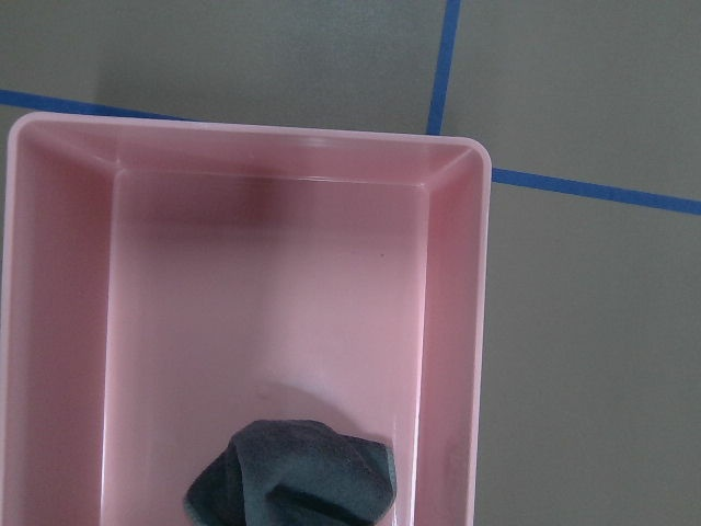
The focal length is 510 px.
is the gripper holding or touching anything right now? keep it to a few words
no gripper in view
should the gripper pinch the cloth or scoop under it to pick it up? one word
pinch
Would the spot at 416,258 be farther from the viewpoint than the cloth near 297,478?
yes
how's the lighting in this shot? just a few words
a bit dim, soft shadows
